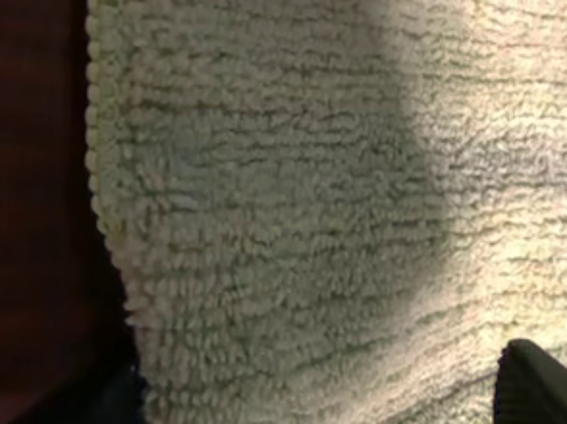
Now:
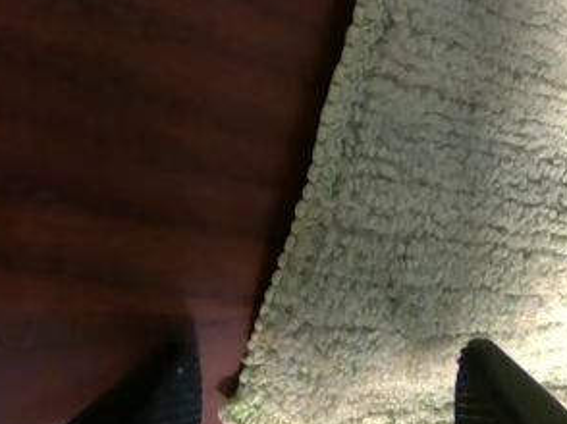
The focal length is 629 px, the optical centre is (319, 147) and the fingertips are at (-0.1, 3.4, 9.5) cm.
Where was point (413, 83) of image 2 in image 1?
[183, 105]
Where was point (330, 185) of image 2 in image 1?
[118, 234]
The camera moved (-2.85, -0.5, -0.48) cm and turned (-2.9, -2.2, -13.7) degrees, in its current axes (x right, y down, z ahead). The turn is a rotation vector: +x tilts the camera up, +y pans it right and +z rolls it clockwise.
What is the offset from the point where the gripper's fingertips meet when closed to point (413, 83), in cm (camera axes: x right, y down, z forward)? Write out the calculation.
Same point in image 1: (183, 105)
Lens distortion: small
Corrected for the turn = (183, 105) rotated by (2.9, 2.2, 13.7) degrees = (225, 45)
Shift in x = 225 - 413 = -188 px
Pixels from centre = 225 - 319 = -94 px
Depth = (focal length * move right - pixels from centre * move ahead) / shift = (629 * (-2.85) - (-94) * (-0.48)) / (-188) = (-1792.65 - 45.12) / (-188) = -1837.77 / (-188) = 9.8 cm
Right of the camera = (x - centre x) * depth / focal length = (413 - 319) * 9.8 / 629 = 1.5 cm
Down from the camera = (y - centre y) * depth / focal length = (83 - 147) * 9.8 / 629 = -1.0 cm
Offset = (right, down, depth) - fingertips = (1.5, -1.0, 9.8) - (-0.1, 3.4, 9.5) = (1.6, -4.4, 0.3) cm
Between the fingers? no
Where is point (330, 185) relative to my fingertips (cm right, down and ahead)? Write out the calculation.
Same point in image 1: (118, 234)
Lens distortion: small
Corrected for the turn = (118, 234) rotated by (2.9, 2.2, 13.7) degrees = (134, 155)
Shift in x = 134 - 330 = -196 px
Pixels from centre = 134 - 319 = -185 px
Depth = (focal length * move right - pixels from centre * move ahead) / shift = (629 * (-2.85) - (-185) * (-0.48)) / (-196) = (-1792.65 - 88.8) / (-196) = -1881.45 / (-196) = 9.6 cm
Right of the camera = (x - centre x) * depth / focal length = (330 - 319) * 9.6 / 629 = 0.2 cm
Down from the camera = (y - centre y) * depth / focal length = (185 - 147) * 9.6 / 629 = 0.6 cm
Offset = (right, down, depth) - fingertips = (0.2, 0.6, 9.6) - (-0.1, 3.4, 9.5) = (0.3, -2.8, 0.1) cm
Between the fingers? no
